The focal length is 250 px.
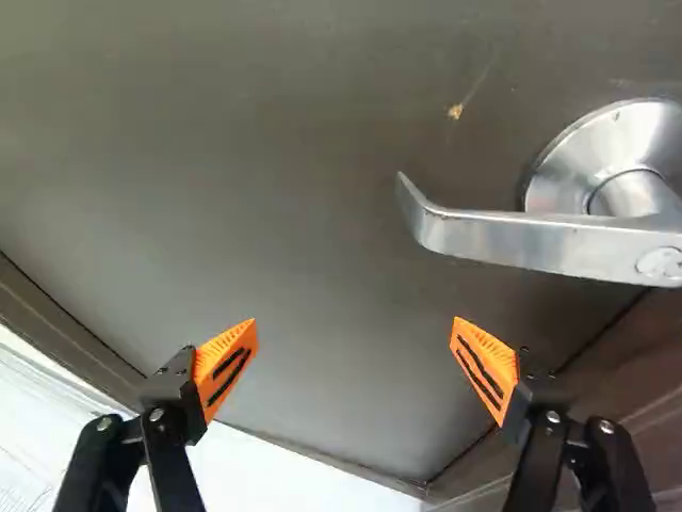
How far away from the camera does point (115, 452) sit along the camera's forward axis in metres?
0.10

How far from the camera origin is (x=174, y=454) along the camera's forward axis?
0.290ft

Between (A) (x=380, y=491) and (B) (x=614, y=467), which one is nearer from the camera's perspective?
(B) (x=614, y=467)

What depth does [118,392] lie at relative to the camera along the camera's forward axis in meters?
0.73

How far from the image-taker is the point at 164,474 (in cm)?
8.2

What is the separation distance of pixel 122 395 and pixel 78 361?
189mm

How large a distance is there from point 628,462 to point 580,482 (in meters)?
0.03

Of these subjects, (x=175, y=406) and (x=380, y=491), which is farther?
(x=380, y=491)

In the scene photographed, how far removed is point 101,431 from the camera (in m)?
0.09

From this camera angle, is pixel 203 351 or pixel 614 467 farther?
pixel 203 351

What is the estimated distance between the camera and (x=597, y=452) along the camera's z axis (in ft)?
0.30

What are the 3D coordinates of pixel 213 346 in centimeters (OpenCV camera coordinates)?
(-7.7, 4.5, 14.1)

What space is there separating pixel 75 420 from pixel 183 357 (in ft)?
4.93

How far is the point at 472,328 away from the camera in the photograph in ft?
0.52

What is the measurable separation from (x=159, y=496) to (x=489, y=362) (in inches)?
5.75

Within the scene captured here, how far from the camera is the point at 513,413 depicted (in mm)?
113

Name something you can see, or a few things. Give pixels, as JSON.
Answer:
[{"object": "metal handle", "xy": [533, 240]}]

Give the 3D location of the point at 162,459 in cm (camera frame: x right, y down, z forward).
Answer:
(-6.6, 6.8, 8.7)
